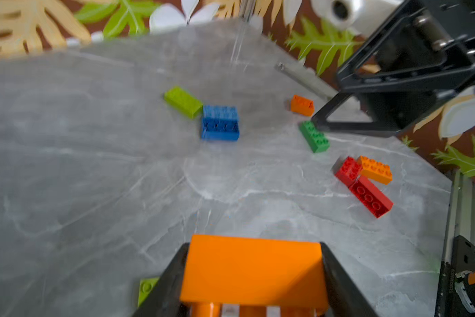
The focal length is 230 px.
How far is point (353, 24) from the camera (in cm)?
23.5
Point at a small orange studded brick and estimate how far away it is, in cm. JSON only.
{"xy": [373, 169], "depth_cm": 44.4}
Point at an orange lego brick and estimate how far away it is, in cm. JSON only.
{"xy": [239, 271], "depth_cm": 7.7}
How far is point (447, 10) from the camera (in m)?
0.153
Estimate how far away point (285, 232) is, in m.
0.333
